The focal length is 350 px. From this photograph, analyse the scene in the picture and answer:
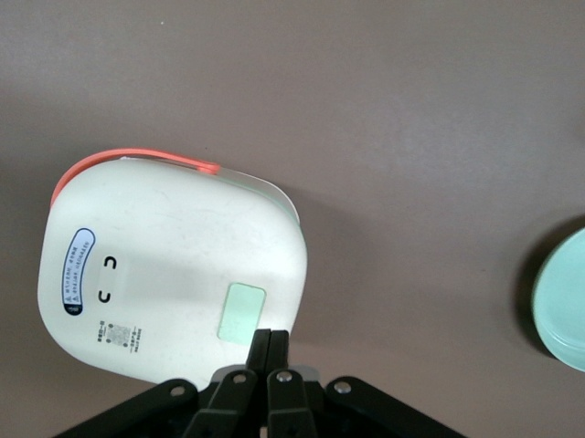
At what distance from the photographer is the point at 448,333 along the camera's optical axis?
0.444 metres

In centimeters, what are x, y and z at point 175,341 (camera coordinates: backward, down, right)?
(-24.4, 8.5, -8.4)

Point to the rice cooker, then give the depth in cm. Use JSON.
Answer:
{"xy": [169, 269], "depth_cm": 23.4}

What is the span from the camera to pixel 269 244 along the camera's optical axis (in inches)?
9.30

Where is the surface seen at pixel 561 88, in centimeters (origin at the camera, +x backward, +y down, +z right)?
(-39.2, -14.7, 29.8)

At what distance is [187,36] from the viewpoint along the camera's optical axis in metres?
0.380

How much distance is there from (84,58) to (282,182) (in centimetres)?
25.6

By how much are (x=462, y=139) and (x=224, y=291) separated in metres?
0.322

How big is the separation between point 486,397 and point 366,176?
1.105 ft

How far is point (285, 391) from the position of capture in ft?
0.329

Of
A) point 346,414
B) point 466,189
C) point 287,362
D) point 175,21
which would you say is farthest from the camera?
point 466,189

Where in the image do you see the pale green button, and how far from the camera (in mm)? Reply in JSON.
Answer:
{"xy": [245, 312], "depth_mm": 241}

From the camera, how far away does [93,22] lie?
376 mm

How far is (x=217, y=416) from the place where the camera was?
0.272 feet

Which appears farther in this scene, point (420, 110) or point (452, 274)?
point (452, 274)

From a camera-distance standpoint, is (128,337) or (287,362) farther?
(128,337)

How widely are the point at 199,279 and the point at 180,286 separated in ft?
0.046

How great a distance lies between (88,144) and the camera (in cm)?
39.9

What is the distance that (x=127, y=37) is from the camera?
379 mm
